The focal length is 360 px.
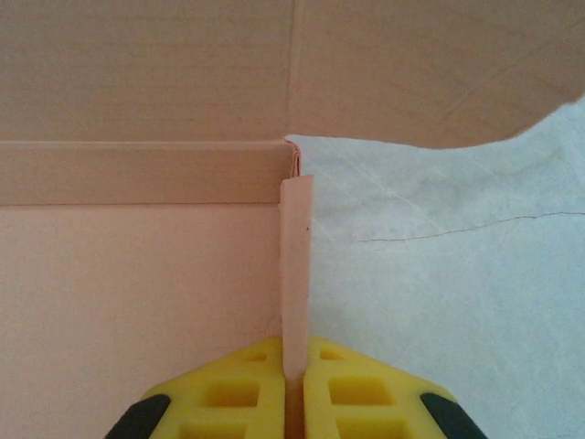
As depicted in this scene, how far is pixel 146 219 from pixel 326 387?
0.248ft

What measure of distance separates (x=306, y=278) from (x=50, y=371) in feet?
0.294

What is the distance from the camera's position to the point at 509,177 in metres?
0.123

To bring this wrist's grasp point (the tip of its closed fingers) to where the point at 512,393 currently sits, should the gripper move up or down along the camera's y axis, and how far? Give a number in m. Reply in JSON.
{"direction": "down", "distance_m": 0.021}

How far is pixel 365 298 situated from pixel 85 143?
9.0cm

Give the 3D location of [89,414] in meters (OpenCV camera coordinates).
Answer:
(-0.060, 0.058, 0.106)

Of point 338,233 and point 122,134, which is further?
point 338,233

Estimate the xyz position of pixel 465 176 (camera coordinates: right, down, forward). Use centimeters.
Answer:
(6.0, -1.5, 12.1)

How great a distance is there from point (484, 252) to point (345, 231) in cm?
4.8

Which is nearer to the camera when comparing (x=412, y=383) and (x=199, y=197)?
(x=412, y=383)

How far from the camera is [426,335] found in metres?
0.116

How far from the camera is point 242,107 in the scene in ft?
0.241

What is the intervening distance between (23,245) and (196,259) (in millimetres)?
54

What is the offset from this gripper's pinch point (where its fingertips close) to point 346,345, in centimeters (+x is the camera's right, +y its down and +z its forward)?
(1.7, 0.4, 2.1)

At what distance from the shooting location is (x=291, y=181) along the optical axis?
0.243 feet

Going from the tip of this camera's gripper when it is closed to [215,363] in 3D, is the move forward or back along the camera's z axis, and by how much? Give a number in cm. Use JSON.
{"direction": "back", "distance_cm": 1.8}

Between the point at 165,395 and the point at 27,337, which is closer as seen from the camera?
the point at 165,395

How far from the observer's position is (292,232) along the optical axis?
0.073 meters

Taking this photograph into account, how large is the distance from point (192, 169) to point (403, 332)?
0.270 feet

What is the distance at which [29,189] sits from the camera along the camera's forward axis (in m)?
0.104

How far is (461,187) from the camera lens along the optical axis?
121mm

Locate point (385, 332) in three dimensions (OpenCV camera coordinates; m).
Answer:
(0.031, 0.036, 0.115)

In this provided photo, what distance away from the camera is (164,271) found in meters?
0.111

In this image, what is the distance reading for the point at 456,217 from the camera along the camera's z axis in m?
0.120

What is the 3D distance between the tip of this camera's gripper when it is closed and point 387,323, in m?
0.038
